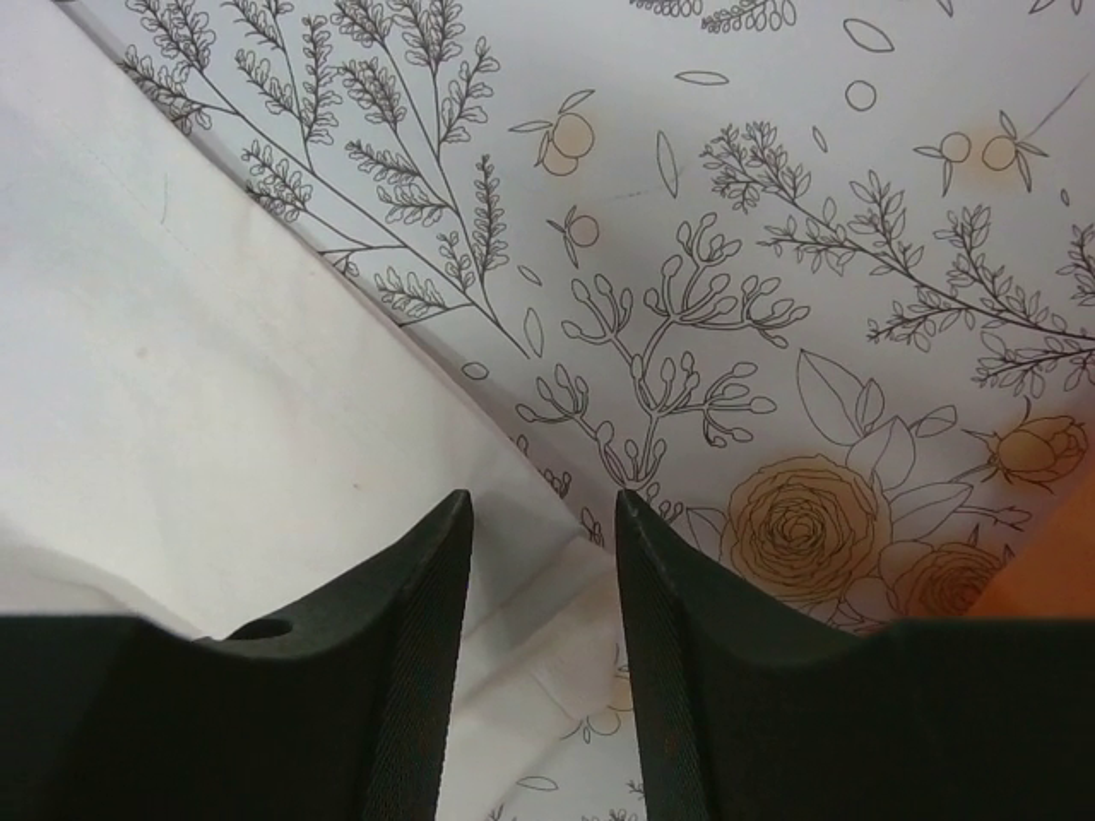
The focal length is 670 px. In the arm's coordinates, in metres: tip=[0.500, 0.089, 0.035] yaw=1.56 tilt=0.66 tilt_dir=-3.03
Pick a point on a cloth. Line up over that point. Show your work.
Cloth: pixel (223, 428)
Going straight down, the gripper lands at: (549, 478)
Gap right in the picture: about -0.084 m
Gap up in the picture: about 0.011 m
Picture right, in the arm's axes = (cos(yaw), sin(yaw)) = (cos(1.56), sin(1.56)) = (0.011, 1.000)
Picture up, in the arm's axes = (-sin(yaw), cos(yaw)) = (-1.000, 0.011)
Move = gap right * picture right + gap up * picture up = -0.084 * (0.011, 1.000) + 0.011 * (-1.000, 0.011) = (-0.012, -0.084) m
Goal = tip + move = (0.500, 0.089) + (-0.012, -0.084) = (0.488, 0.005) m
Distance to move = sqrt((-0.012)^2 + (-0.084)^2) = 0.085 m
Lined up already (within 0.02 m)? 0.085 >= 0.02, so no
